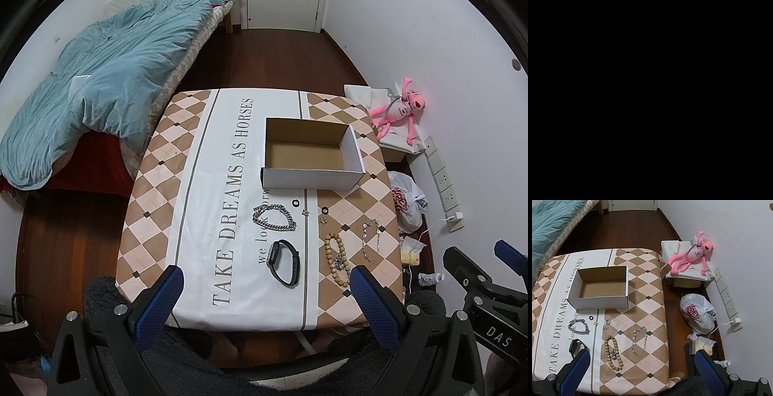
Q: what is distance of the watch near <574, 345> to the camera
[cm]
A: around 27.7 cm
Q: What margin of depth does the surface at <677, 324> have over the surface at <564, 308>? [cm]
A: around 50.0 cm
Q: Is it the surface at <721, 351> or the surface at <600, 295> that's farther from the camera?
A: the surface at <721, 351>
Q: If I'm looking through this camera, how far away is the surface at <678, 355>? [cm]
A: around 73.4 cm
